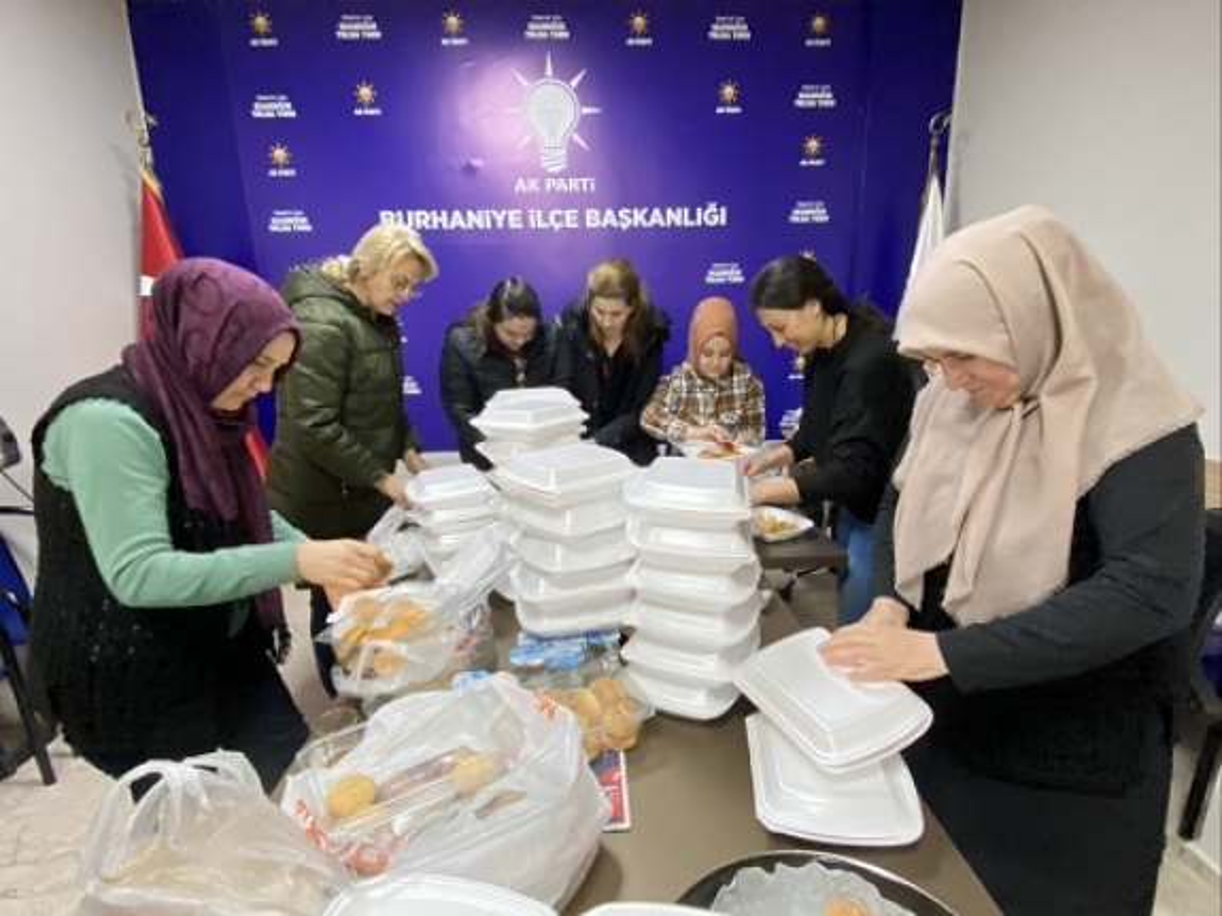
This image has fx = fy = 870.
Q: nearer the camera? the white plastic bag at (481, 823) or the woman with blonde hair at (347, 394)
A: The white plastic bag.
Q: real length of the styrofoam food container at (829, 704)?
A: 0.8 feet.
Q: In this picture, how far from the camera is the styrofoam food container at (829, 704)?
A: 3.8 feet.
